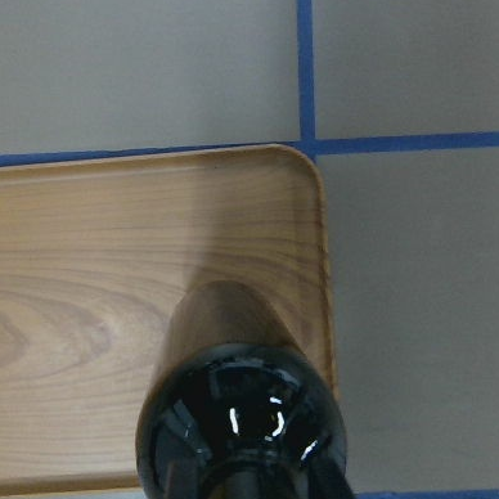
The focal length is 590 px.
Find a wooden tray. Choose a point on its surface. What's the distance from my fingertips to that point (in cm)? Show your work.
Where the fingertips would meet: pixel (254, 497), depth ≈ 16.0 cm
Wooden tray: pixel (26, 284), depth ≈ 40.7 cm
Ahead = object depth - fingertip depth = 40.7 - 16.0 = 24.7 cm
Right of the fingertips ≈ -13.8 cm
Down from the fingertips ≈ -5.6 cm
Total distance = sqrt(ahead^2 + right^2 + down^2) = sqrt(24.7^2 + (-13.8)^2 + (-5.6)^2) = 28.8 cm
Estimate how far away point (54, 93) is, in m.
0.398
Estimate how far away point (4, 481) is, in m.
0.418
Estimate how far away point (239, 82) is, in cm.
39.4
